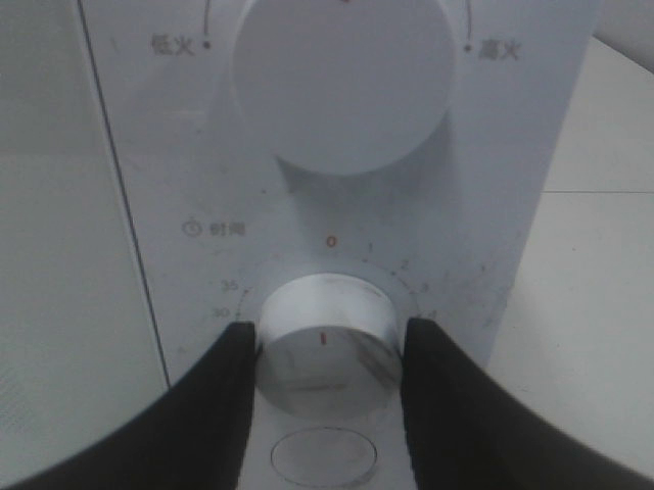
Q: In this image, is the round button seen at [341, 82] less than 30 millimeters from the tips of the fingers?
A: No
